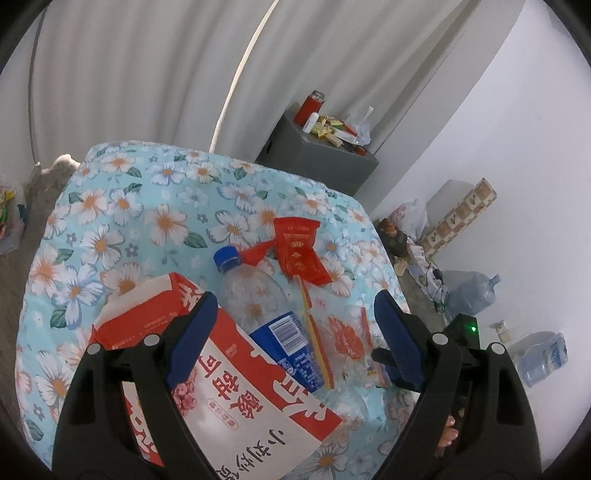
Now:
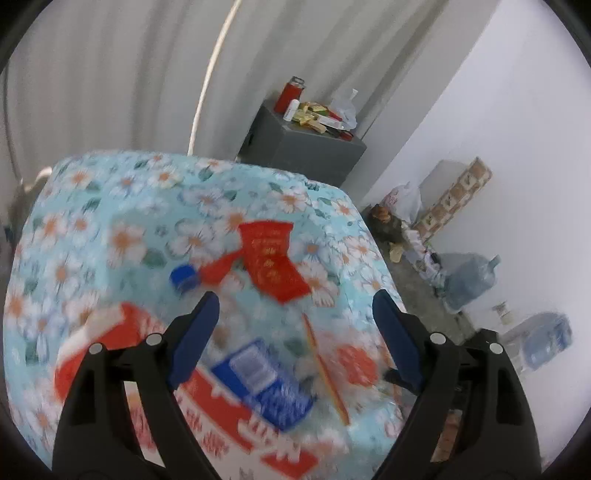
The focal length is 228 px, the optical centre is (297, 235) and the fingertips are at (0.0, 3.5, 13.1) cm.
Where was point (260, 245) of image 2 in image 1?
[291, 238]
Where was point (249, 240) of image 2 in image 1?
[281, 232]
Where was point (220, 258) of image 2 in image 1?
[255, 246]
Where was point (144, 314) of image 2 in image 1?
[191, 285]
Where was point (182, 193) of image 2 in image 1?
[220, 187]
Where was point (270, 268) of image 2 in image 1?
[297, 259]
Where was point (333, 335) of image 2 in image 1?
[348, 321]
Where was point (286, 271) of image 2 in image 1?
[311, 262]
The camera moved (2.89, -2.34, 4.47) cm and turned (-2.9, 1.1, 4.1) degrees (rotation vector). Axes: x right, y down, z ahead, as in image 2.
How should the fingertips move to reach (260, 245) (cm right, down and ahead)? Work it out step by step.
Match in image 1: (291, 238)
Lens distortion: small
Without the rotation = (291, 238) rotated by (2.9, -1.1, -4.1) degrees = (286, 227)
Disparity in x = 286 − 260 = 26 px
Pixels from centre = 286 − 297 = -11 px
Depth = (focal length × move right − pixels from centre × move ahead) ÷ disparity = (228 × 2.89 − (-11) × 4.47) ÷ 26 = (658.92 − (-49.17)) ÷ 26 = 708.09 ÷ 26 = 27.2 cm
Right of the camera = (x − centre x) × depth ÷ focal length = (260 − 297) × 27.2 ÷ 228 = -4.4 cm
Down from the camera = (y − centre y) × depth ÷ focal length = (245 − 235) × 27.2 ÷ 228 = 1.2 cm
From the fingertips = (right, down, depth) − fingertips = (-4.4, 1.2, 27.2) − (0.0, 3.5, 13.1) = (-4.4, -2.3, 14.1) cm
Between the fingers? no
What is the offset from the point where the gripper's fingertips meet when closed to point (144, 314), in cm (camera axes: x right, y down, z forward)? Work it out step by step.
Match in image 1: (191, 285)
Lens distortion: too large to triangulate
Depth ≈ 15.5 cm
Right of the camera ≈ -13.2 cm
Down from the camera ≈ 6.9 cm
From the fingertips = (right, down, depth) − fingertips = (-13.2, 6.9, 15.5) − (0.0, 3.5, 13.1) = (-13.2, 3.4, 2.4) cm
Between the fingers? no
